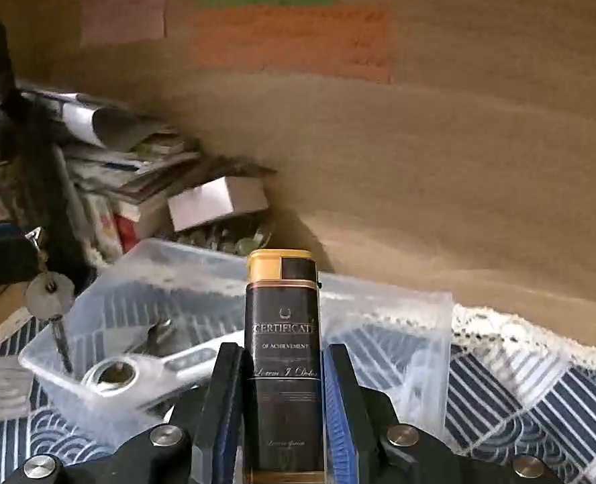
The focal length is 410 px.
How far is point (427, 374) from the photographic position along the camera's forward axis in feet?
0.935

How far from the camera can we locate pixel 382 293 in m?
0.292

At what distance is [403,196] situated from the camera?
367 mm

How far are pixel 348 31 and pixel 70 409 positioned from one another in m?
0.357

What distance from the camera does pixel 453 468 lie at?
2.63 inches

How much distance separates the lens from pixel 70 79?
46.8 cm

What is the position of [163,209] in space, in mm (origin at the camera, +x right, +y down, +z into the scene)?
(-132, -32, 393)

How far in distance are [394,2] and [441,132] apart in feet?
0.378

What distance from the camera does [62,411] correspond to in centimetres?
24.3

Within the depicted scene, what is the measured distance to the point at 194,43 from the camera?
37.8 cm

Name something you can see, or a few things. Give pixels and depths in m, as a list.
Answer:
- key (52,299): 0.149 m
- box (156,262): 0.361 m

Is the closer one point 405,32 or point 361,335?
point 405,32

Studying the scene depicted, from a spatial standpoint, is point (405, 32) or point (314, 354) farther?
point (405, 32)

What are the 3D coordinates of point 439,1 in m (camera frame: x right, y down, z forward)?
(0.112, -0.189, 0.271)

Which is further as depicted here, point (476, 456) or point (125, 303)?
point (125, 303)

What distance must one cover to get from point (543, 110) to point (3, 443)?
49.0 cm

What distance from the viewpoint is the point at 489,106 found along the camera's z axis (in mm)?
296

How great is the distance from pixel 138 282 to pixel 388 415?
0.306 meters
